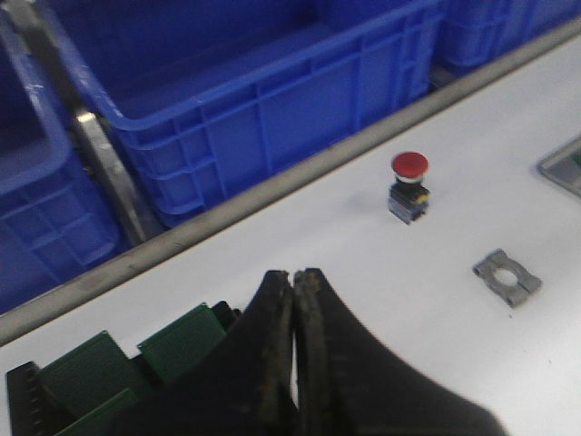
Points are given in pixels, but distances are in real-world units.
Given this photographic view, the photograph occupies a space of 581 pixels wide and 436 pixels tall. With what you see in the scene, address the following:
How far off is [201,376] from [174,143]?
1.296ft

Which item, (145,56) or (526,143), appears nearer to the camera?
(526,143)

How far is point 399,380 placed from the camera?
66 mm

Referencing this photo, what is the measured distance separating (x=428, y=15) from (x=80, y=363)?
505 millimetres

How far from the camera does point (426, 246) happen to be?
48.8cm

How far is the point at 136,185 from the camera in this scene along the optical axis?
0.533 m

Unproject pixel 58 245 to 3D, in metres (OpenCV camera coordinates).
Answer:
(-0.229, 0.047, 0.441)

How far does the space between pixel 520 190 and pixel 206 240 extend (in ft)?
1.242

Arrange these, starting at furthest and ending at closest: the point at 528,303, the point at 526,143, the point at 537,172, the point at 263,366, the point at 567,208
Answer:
1. the point at 526,143
2. the point at 537,172
3. the point at 567,208
4. the point at 528,303
5. the point at 263,366

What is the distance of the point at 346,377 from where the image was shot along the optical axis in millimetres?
66

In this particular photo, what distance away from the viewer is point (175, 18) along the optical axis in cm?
67.8

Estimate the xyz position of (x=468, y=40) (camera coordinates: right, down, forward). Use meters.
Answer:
(0.247, -0.219, 0.623)

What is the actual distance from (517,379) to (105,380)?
0.338m

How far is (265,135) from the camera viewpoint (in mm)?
502

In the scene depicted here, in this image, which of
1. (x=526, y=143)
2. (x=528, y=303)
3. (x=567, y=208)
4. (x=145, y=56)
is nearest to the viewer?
(x=528, y=303)

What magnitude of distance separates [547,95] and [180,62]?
56.0 centimetres

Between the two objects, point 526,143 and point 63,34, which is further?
point 526,143

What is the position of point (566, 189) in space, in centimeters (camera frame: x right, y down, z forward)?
(31.9, -1.0, 51.9)

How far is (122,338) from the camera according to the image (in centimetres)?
45.7

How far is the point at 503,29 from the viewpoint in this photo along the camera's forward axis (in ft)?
2.114

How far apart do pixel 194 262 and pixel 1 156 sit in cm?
32.5

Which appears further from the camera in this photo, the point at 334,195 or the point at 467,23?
the point at 467,23

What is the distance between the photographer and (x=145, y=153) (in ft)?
1.417
